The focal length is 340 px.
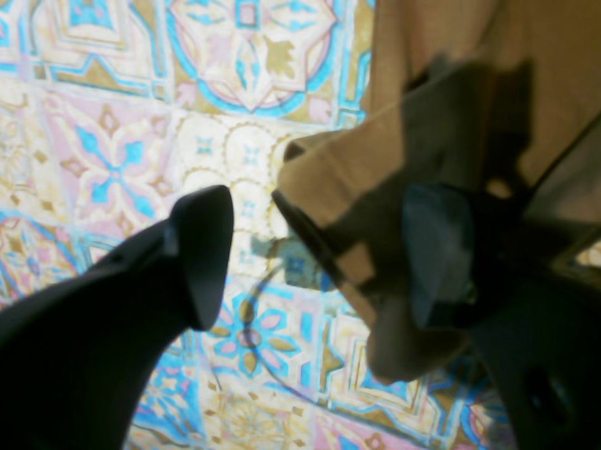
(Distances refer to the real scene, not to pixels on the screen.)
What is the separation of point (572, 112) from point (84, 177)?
0.259 meters

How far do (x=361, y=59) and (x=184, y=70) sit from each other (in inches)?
3.51

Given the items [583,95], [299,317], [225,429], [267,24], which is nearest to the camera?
[583,95]

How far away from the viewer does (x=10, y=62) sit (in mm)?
213

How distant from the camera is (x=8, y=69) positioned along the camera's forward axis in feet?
0.708

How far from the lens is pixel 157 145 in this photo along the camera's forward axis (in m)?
0.198

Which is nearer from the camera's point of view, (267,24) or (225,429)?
(267,24)

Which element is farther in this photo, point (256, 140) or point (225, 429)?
point (225, 429)

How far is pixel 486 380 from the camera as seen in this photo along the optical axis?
180mm

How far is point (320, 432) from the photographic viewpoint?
0.243m

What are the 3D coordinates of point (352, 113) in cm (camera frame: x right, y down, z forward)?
(2.4, -5.1, 15.4)

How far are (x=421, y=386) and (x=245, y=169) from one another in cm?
16.3

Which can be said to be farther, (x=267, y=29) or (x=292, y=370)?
(x=292, y=370)

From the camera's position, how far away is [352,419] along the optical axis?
227mm

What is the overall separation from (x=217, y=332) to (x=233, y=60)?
0.172m

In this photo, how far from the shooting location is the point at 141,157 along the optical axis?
20.6 cm

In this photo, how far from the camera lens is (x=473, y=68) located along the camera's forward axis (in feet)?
0.372

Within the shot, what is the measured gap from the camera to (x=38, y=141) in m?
0.229

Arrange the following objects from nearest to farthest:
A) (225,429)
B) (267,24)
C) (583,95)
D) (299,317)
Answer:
(583,95), (267,24), (299,317), (225,429)

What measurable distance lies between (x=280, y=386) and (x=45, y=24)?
25.8 centimetres

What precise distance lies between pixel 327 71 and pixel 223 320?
0.168 metres

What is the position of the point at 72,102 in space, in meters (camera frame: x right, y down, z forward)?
(-0.131, -0.071, 0.207)

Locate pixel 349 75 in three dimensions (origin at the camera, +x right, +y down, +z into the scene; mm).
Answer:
(22, -66, 149)
